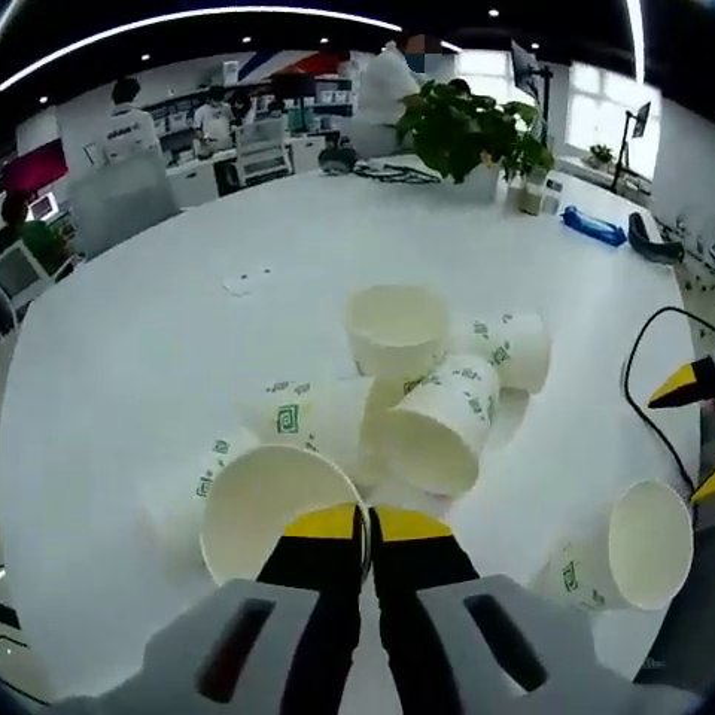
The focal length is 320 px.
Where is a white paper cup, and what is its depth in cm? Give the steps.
Position in the image: (396, 323)
Edge pixels: (347, 332), (447, 332)
Apparent size = 447 - 347 = 100 px
Real size ≈ 6.4 cm
Distance from the camera = focal length × real size / apparent size = 320 × 6.4 / 100 = 20.5 cm
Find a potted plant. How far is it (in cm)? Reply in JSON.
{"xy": [472, 137], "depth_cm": 53.0}
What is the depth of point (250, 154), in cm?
226.5
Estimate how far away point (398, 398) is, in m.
0.194
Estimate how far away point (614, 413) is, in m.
0.234
